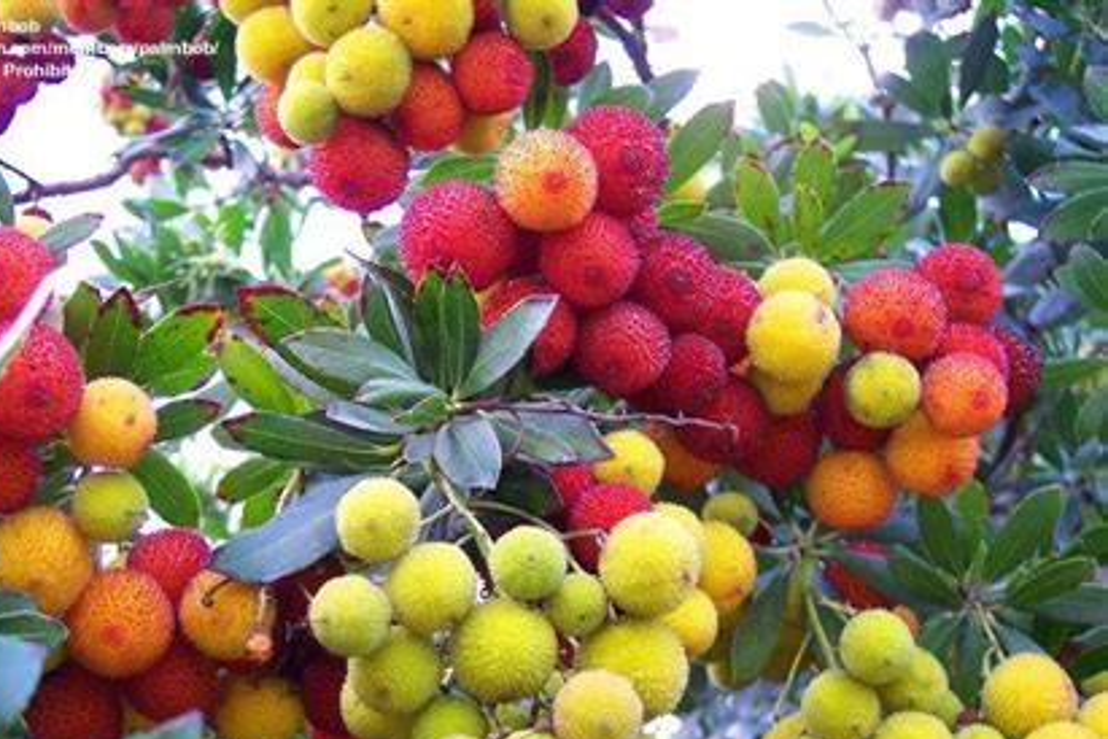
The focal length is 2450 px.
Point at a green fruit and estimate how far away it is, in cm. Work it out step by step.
Pixel: (351, 616)
Opposite edges: (314, 597), (386, 632)
Apparent size = sqrt((386 - 314)^2 + (632 - 597)^2) = 80 px
Physical size: about 1.5 cm
Distance from the camera = focal length * physical size / apparent size = 2450 * 1.5 / 80 = 45.9 cm
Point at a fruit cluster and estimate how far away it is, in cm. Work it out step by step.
Pixel: (505, 672)
Opposite edges: (311, 721), (715, 613)
Apparent size = sqrt((715 - 311)^2 + (721 - 613)^2) = 418 px
Physical size: about 7.7 cm
Distance from the camera = focal length * physical size / apparent size = 2450 * 7.7 / 418 = 45.1 cm
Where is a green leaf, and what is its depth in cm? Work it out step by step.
Pixel: (287, 538)
Opposite edges: (227, 575), (359, 478)
Apparent size = sqrt((359 - 227)^2 + (575 - 478)^2) = 164 px
Physical size: about 3.2 cm
Distance from the camera = focal length * physical size / apparent size = 2450 * 3.2 / 164 = 47.8 cm
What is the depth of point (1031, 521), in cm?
54.9
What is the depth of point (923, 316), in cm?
53.0
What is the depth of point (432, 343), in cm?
50.1
